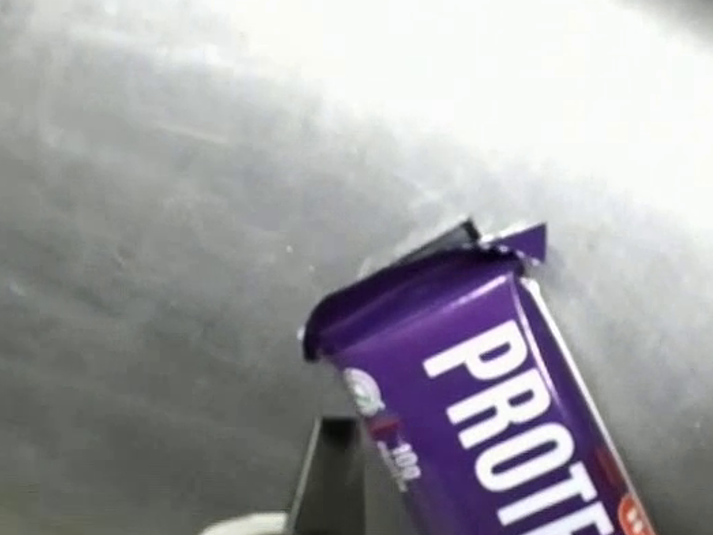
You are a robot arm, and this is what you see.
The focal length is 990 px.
> How far apart are the purple packet seen at (499, 461) and the spot at (124, 66) in real space, point to point? Tell me briefly.
The distance is about 9.8 cm.
> Is the purple packet seen at (499, 461) in excess of 30 cm from the lens? Reply YES or NO.
NO.
> So how far away from us is the spot at (690, 148) in this picture? Tell me briefly.
About 18.0 cm.
> Work out how far the spot at (616, 161) is from the camera's viewpoint. Tell me briefly.
Maybe 18.1 cm.
> What is the Euclidean distance between the spot at (616, 161) and the spot at (214, 317)? Tell me briefly.
Estimated: 8.0 cm.
> Give an estimate of the distance between the spot at (198, 505) and the spot at (690, 148). Tell me briefly.
Estimated: 11.5 cm.
